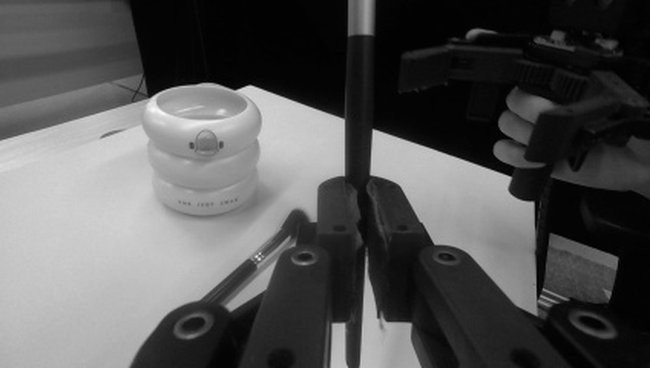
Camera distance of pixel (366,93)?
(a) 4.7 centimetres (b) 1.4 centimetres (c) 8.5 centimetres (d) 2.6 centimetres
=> c
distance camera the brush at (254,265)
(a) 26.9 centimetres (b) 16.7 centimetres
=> a
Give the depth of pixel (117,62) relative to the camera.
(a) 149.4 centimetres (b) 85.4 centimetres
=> a
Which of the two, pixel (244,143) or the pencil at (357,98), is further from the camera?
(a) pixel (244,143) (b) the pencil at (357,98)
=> a
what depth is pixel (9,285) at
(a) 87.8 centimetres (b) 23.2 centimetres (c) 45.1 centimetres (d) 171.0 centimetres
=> b
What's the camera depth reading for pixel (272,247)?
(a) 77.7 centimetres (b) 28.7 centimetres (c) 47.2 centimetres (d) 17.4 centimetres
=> b
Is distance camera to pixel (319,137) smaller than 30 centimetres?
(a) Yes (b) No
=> b
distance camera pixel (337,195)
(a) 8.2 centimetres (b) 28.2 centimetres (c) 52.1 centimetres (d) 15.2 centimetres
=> a
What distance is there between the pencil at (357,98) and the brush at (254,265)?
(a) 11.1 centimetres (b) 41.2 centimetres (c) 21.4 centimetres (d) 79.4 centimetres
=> c
